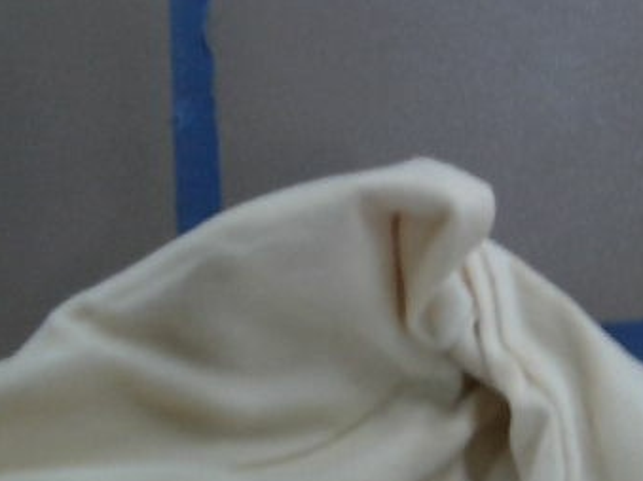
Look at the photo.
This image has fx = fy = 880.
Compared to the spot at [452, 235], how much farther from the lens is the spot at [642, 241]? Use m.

about 0.025 metres

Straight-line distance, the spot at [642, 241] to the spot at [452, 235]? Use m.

about 0.052 metres

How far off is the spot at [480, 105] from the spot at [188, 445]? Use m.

about 0.099 metres

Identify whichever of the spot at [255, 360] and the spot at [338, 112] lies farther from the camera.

the spot at [338, 112]

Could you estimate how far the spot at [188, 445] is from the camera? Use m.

about 0.169 metres

